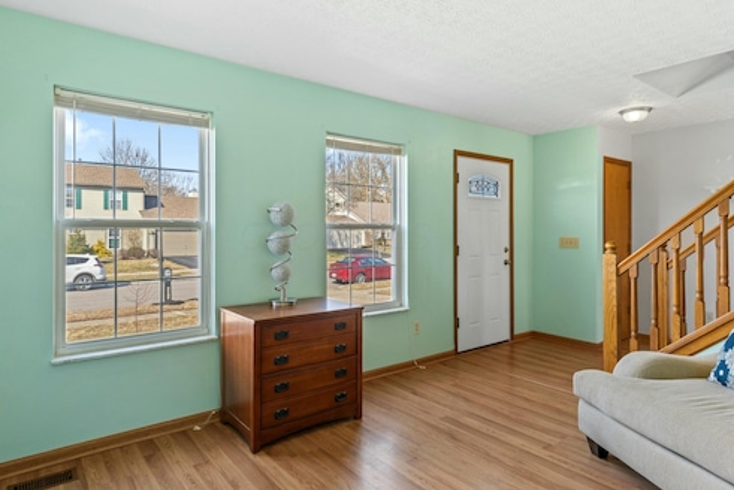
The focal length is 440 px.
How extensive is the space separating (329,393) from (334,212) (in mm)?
1418

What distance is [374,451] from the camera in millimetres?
2550

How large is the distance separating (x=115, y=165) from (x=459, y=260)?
10.6 feet

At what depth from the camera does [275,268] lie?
2.97m

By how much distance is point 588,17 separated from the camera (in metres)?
2.42

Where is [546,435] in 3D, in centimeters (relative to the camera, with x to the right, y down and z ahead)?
(108, 116, 282)

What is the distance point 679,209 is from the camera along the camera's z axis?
199 inches

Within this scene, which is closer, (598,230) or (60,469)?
(60,469)

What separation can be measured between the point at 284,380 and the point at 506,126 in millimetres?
3667

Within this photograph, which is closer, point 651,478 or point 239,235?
point 651,478

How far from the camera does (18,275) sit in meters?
2.18

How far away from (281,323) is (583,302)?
3.66 m

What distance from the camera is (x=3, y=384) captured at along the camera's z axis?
215 centimetres

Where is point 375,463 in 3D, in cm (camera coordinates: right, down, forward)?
(4, 117, 242)

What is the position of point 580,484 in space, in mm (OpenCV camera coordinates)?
(1038, 1174, 2283)

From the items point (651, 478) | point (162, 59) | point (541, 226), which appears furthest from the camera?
point (541, 226)

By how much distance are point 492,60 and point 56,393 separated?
3.31 m

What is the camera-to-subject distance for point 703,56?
3.00 m

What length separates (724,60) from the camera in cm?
361

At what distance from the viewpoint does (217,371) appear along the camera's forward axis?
2.88m

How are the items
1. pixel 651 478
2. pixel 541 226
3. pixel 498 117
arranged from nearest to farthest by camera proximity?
pixel 651 478 < pixel 498 117 < pixel 541 226

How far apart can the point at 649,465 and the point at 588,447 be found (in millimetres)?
533
